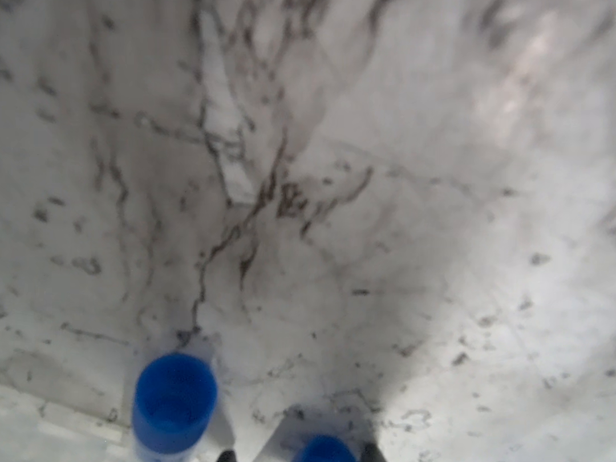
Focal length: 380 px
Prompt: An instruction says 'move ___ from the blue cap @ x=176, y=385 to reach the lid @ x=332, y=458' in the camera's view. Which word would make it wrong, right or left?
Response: left

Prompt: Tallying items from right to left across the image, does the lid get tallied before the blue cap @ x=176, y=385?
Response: yes

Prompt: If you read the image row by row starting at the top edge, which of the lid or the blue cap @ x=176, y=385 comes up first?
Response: the blue cap

